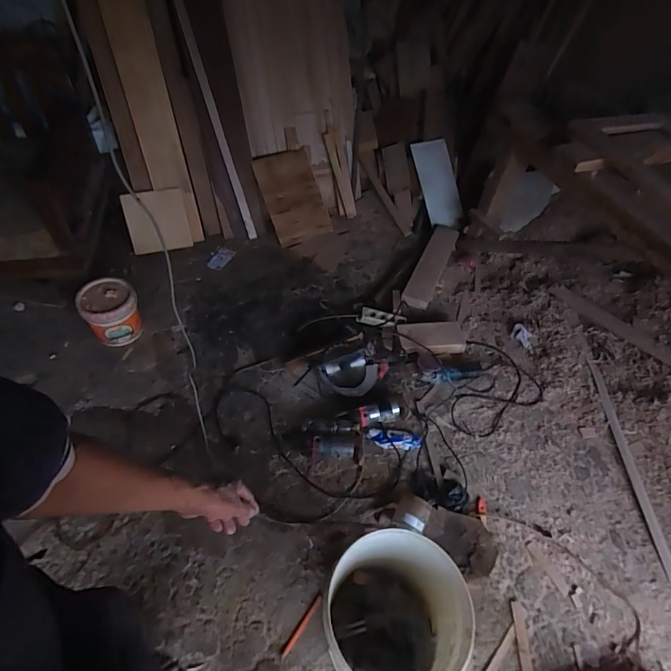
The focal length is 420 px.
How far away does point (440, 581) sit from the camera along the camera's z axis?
95.0 cm

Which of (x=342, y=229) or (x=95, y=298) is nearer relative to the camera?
(x=95, y=298)

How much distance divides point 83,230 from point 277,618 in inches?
56.19

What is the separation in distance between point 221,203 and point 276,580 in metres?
1.571

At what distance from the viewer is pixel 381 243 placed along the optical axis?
217.1 centimetres

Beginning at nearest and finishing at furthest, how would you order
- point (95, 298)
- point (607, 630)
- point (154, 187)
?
point (607, 630)
point (95, 298)
point (154, 187)

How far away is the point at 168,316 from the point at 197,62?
1127mm

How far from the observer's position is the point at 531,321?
181.9 cm

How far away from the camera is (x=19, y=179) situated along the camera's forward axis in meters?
1.473

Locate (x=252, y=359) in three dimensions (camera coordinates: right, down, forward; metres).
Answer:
(-0.322, 0.091, 1.642)

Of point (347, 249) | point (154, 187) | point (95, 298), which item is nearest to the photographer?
point (95, 298)

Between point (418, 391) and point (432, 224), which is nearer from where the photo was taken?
point (418, 391)

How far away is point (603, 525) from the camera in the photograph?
4.434 ft

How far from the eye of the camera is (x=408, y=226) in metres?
2.208

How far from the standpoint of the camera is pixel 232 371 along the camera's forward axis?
1.603m

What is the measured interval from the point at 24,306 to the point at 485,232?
1991 millimetres

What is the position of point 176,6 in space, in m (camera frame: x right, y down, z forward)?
(-0.622, -1.283, 1.656)

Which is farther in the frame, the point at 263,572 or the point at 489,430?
the point at 489,430

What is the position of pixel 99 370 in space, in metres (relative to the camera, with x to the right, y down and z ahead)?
(-0.860, 0.128, 1.544)

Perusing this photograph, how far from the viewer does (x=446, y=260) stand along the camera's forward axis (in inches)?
80.74

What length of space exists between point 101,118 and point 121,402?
1119mm

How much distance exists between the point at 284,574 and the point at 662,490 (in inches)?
49.84

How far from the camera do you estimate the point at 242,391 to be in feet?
5.106
